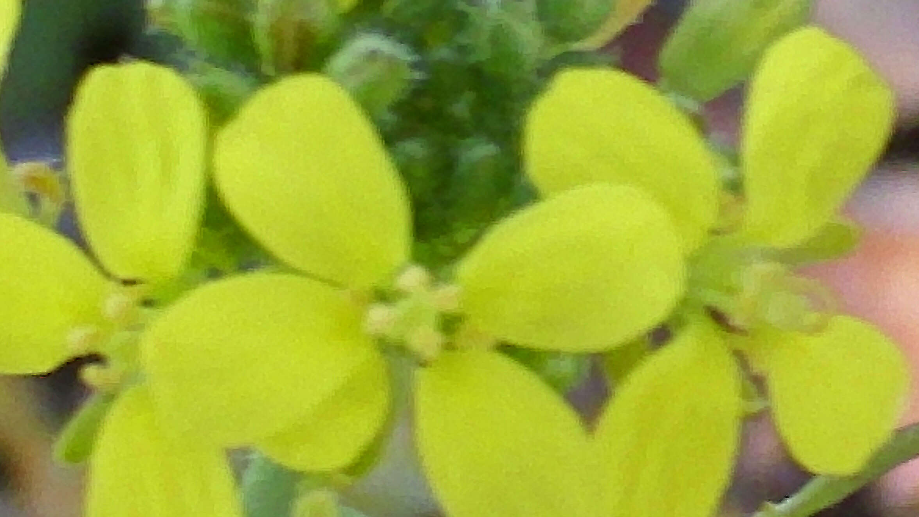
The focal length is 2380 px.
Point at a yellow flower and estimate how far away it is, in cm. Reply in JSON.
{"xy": [387, 306], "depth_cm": 7.4}
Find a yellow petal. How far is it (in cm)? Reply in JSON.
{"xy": [258, 359], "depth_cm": 7.0}
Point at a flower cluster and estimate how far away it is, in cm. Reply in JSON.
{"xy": [377, 161], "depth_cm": 7.2}
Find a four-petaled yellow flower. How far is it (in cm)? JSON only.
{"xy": [100, 311], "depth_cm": 7.6}
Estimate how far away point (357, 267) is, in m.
0.074
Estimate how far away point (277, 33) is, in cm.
7.7
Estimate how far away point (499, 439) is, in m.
0.072
